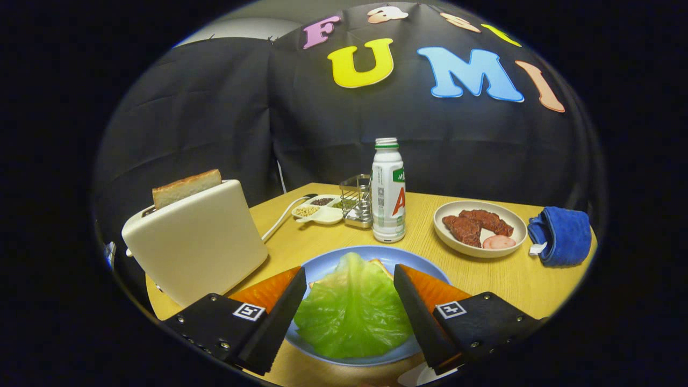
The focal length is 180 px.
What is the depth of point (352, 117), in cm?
63.2
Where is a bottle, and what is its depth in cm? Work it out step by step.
Position in the image: (388, 191)
Edge pixels: (370, 190), (405, 190)
Apparent size = 405 − 370 = 35 px
Actual size ≈ 5.7 cm
Distance = focal length × actual size ÷ apparent size = 180 × 5.7 ÷ 35 = 29.3 cm
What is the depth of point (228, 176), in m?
0.76
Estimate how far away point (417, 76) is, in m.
0.44
